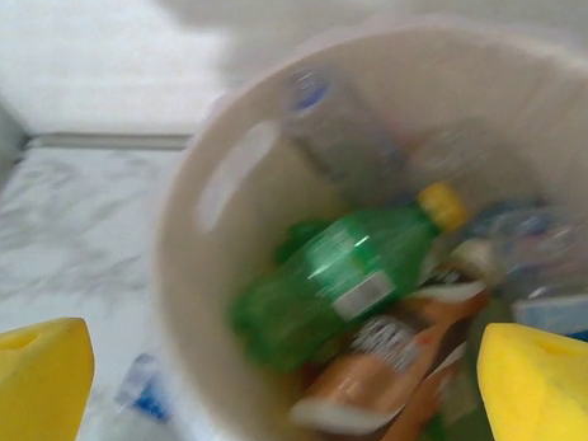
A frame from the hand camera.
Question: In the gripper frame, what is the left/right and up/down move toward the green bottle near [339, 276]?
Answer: Right by 1.2 in, down by 4.6 in.

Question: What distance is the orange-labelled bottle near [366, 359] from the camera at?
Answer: 10.5 in.

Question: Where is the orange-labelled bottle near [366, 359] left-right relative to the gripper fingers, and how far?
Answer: Right by 1.7 in.

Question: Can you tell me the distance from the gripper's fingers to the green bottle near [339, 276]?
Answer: 8.2 in.

